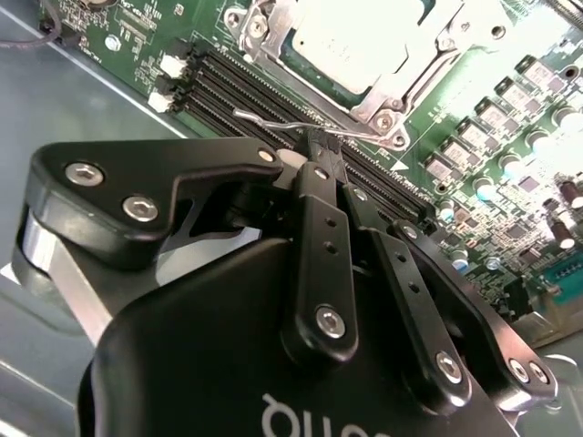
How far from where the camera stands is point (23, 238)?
7.7cm

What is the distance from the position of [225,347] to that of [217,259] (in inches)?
0.91

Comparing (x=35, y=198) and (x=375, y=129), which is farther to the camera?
(x=375, y=129)

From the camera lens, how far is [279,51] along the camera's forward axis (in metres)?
0.160

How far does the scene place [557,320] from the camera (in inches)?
7.05

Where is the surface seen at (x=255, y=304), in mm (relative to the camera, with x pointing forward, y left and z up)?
(73, 7, -18)

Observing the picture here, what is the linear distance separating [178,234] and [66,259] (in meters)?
0.032

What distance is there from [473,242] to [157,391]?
18.2 centimetres

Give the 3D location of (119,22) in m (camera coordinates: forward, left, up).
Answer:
(0.181, 0.086, 0.099)

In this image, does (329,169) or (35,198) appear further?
(329,169)

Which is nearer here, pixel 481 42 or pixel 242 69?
pixel 481 42

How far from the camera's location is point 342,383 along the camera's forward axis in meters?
0.067

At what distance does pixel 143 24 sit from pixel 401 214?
163 mm

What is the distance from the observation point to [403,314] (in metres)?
0.082

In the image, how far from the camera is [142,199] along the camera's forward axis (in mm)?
76

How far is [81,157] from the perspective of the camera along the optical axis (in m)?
0.076

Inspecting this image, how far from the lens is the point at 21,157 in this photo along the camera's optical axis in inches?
5.53

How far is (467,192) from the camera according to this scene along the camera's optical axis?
0.178 m

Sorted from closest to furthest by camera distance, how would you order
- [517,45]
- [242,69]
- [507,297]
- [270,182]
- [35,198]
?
[35,198], [270,182], [517,45], [242,69], [507,297]

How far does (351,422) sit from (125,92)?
7.79 inches

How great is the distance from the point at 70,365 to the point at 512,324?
19.4 centimetres

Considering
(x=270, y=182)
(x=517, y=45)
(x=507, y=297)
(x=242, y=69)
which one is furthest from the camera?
(x=507, y=297)

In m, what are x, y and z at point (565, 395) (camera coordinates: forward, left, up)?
(0.147, -0.113, -0.073)
